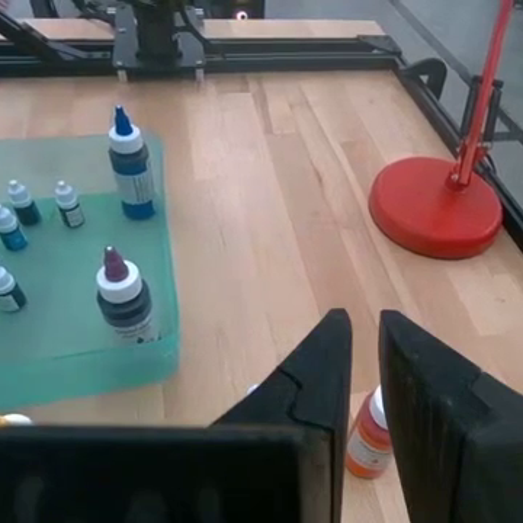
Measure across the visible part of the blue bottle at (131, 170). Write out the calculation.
Actual size ~ 11.2 cm
Edges: (120, 106), (140, 219)
Size in pixels = sqrt((140 - 120)**2 + (219 - 106)**2) = 115 px
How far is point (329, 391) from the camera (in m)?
0.069
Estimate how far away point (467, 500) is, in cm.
5.8
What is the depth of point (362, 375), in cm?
38.9
